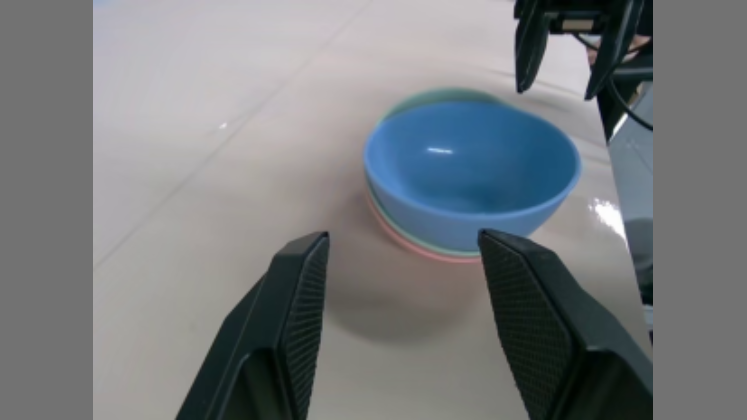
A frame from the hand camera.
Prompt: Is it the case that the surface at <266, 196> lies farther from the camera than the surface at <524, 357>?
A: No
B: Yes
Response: B

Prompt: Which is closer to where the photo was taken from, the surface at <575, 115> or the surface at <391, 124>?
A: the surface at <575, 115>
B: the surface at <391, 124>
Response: B

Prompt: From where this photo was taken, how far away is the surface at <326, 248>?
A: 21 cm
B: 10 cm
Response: B

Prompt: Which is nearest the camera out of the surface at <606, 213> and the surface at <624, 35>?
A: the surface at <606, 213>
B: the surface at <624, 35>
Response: B

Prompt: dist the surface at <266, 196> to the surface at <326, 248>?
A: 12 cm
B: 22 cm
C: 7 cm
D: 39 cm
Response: B

